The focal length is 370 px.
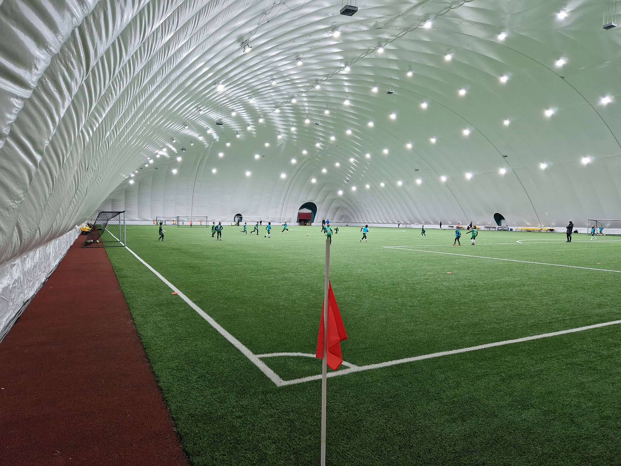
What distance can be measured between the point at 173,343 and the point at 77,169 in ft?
15.4

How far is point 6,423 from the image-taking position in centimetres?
366

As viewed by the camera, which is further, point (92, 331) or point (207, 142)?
point (207, 142)

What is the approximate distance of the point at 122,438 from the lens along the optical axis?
339cm

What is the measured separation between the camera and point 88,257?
1855 centimetres

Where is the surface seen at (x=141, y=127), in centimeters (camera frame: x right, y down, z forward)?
(-831, -520, 1806)

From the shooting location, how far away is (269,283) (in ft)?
37.0

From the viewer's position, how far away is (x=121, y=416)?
12.3ft

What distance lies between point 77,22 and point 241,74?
84.3ft

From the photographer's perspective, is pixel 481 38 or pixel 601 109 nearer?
pixel 481 38

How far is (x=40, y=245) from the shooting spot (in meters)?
10.4

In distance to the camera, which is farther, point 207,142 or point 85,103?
point 207,142

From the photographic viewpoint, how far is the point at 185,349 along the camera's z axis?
561 cm

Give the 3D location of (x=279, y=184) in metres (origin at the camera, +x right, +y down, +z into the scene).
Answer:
(-6.58, -10.12, 77.31)

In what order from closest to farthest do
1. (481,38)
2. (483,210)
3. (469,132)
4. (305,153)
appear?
(481,38)
(469,132)
(483,210)
(305,153)

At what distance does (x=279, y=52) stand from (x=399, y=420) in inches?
990

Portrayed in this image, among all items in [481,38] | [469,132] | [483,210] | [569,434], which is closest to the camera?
[569,434]

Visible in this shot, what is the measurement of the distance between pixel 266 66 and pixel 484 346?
2553 cm

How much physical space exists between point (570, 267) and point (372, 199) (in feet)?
199

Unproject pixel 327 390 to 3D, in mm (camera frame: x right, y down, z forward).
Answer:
(201, 1826, 4258)

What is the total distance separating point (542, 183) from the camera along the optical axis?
1629 inches

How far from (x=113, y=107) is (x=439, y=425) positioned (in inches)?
338

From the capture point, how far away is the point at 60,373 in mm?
4867
